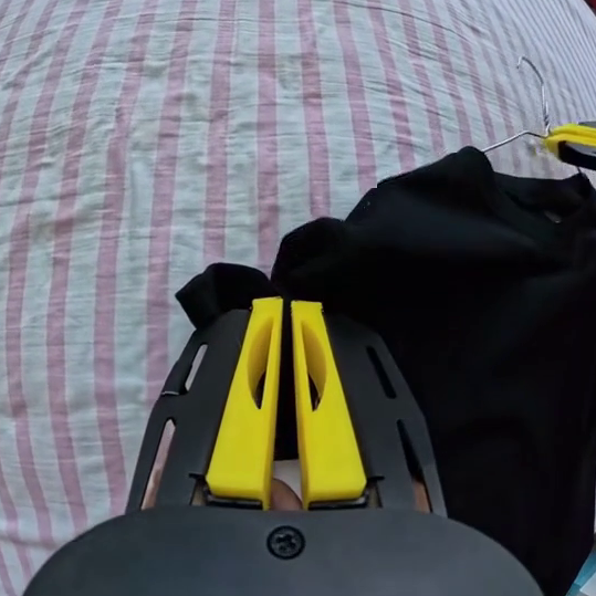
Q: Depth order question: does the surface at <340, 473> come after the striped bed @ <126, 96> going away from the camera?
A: nope
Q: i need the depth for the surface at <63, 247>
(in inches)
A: 7.6
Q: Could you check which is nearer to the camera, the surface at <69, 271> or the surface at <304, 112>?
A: surface at <69, 271>
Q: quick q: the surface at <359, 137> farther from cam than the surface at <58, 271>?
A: yep
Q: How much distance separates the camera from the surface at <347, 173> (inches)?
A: 9.7
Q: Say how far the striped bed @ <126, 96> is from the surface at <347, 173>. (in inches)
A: 7.9
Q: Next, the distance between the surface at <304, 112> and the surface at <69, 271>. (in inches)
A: 9.2
